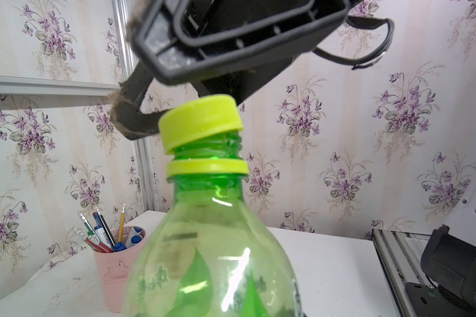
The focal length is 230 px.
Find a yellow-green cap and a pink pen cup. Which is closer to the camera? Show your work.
Yellow-green cap: at (209, 115), depth ≈ 7.3 cm
Pink pen cup: at (115, 264), depth ≈ 38.0 cm
Depths: 7.3 < 38.0
Closer: yellow-green cap
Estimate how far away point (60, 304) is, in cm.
43.9
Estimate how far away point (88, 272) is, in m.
0.523
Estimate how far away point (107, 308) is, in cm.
42.2
